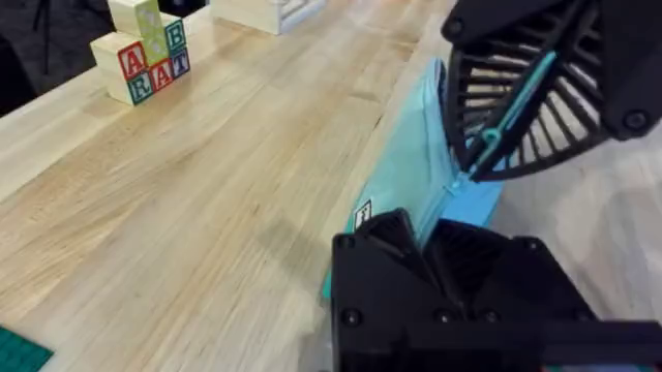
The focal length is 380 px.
Q: What's the depth of the surface at (512,171) in this frame?
a) 943 mm
b) 298 mm
c) 167 mm
d) 530 mm
A: c
Q: what's the real distance the surface at (607,335) to the surface at (46,306)
a) 473 mm
b) 280 mm
A: b
Q: If I'm looking through this camera, how far away is the surface at (173,68)?
a) 408 mm
b) 862 mm
c) 3845 mm
d) 1820 mm
A: a
Q: Along the viewing direction, how far away is the surface at (557,350)?
a) 48 mm
b) 70 mm
c) 101 mm
d) 33 mm
A: c
Q: Roughly how far is the surface at (512,171) from the surface at (173,68) in the actual scene?
a) 170 mm
b) 368 mm
c) 792 mm
A: b
Q: Less than 180 mm between the lens and the surface at (235,94)?
a) No
b) Yes
A: a
Q: What is the Euclidean distance between the surface at (557,350) and the surface at (235,94)?
a) 970 mm
b) 606 mm
c) 378 mm
d) 236 mm
A: c
